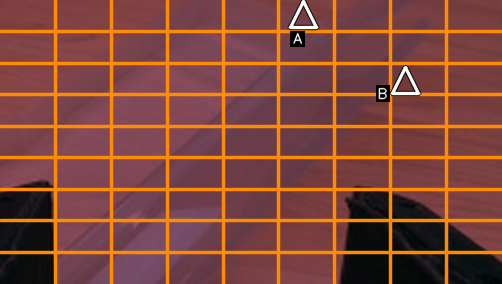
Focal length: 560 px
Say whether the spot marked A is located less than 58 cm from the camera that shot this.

Yes.

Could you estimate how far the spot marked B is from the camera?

The spot marked B sits about 29.9 cm away.

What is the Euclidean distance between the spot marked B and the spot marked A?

Just about 7.6 cm.

